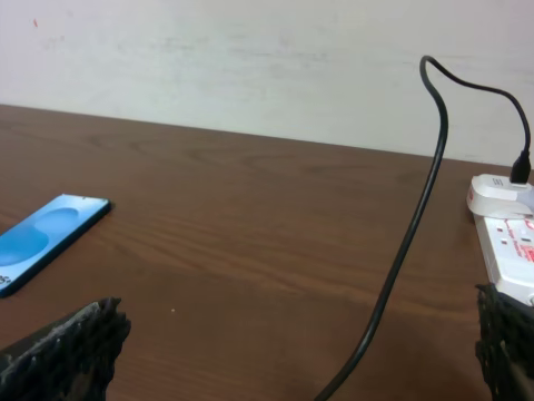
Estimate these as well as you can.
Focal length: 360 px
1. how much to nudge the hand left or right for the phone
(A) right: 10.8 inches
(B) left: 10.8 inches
B
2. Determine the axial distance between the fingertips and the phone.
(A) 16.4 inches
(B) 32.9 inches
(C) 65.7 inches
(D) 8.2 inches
D
